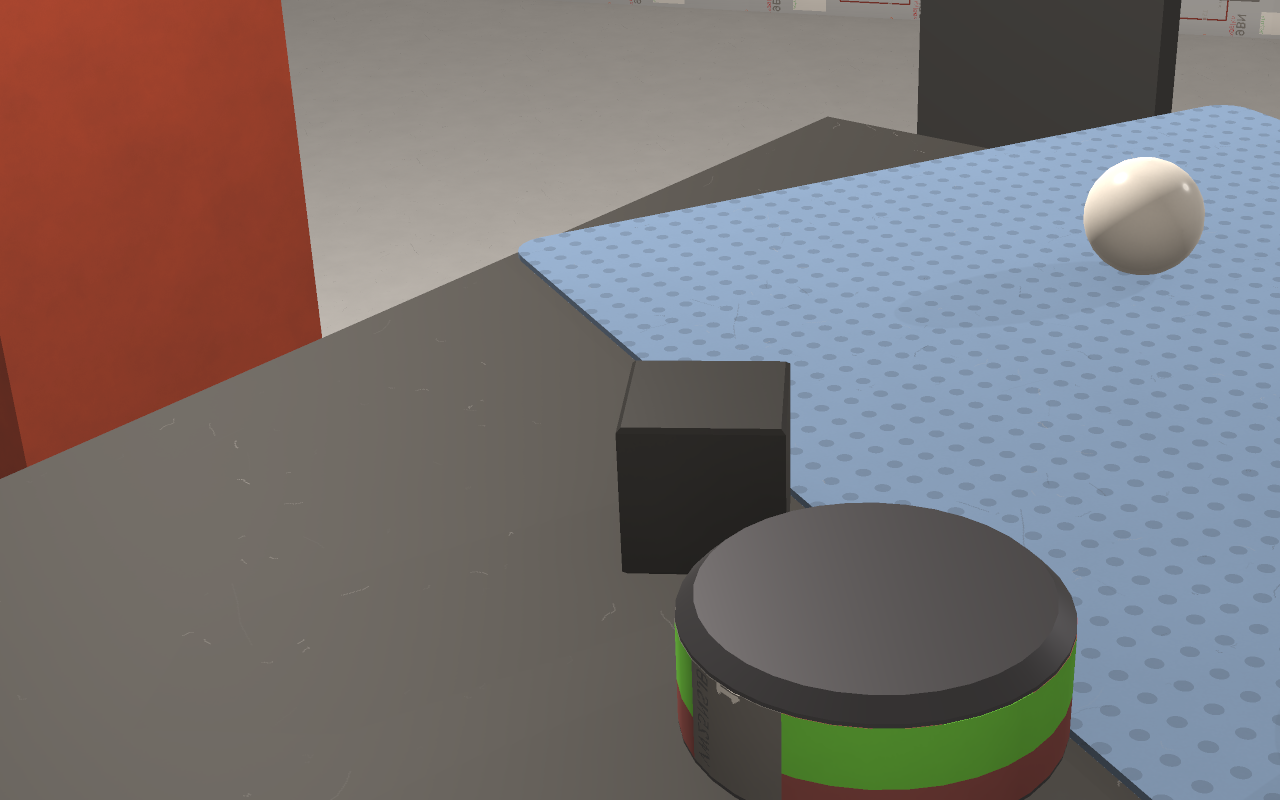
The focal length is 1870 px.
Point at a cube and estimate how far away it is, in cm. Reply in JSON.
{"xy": [699, 457], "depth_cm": 46.1}
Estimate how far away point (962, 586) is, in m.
0.397
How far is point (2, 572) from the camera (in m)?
0.491
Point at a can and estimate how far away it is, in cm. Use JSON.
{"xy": [874, 658], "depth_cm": 37.4}
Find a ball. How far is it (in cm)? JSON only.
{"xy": [1144, 216], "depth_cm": 61.4}
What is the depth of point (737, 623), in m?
0.387
